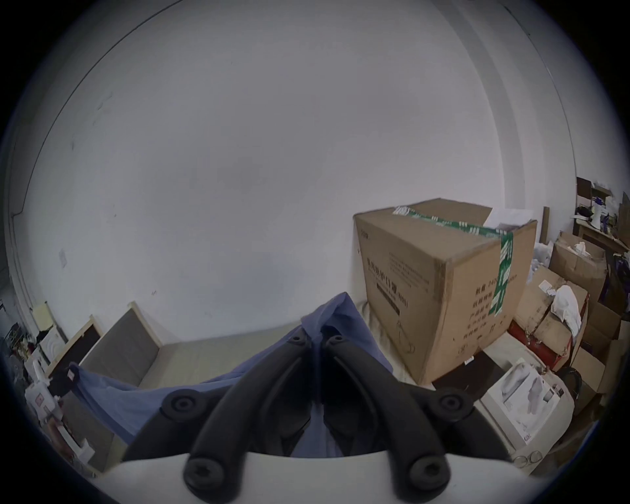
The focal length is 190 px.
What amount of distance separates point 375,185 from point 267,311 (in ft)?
2.875

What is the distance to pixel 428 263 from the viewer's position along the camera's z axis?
378 mm

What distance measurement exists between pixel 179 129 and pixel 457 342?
143.0 centimetres

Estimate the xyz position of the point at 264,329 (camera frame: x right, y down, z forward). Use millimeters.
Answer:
(-294, 450, 1002)

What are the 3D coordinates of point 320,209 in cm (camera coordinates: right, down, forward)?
(2.8, -20.3, 86.0)

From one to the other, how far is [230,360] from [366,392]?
100.9cm

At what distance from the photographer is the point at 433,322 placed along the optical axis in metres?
0.387

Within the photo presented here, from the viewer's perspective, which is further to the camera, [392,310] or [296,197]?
[296,197]

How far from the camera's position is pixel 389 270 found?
623 millimetres

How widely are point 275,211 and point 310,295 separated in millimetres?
475

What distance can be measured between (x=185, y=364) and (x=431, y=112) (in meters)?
2.043

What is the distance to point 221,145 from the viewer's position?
0.702 m

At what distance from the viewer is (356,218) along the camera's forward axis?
0.872 m

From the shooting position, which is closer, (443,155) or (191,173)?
(191,173)

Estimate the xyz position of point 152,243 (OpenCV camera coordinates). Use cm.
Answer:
(-90.5, -4.7, 78.2)

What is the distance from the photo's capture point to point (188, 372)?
2.363 feet

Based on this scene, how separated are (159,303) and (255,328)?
2.188 ft

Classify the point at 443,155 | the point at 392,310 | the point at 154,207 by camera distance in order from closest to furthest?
1. the point at 392,310
2. the point at 154,207
3. the point at 443,155

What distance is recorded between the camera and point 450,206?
69.0cm

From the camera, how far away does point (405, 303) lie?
53.5cm

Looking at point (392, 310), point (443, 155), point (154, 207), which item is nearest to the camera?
point (392, 310)

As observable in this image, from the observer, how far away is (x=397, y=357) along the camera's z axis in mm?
630
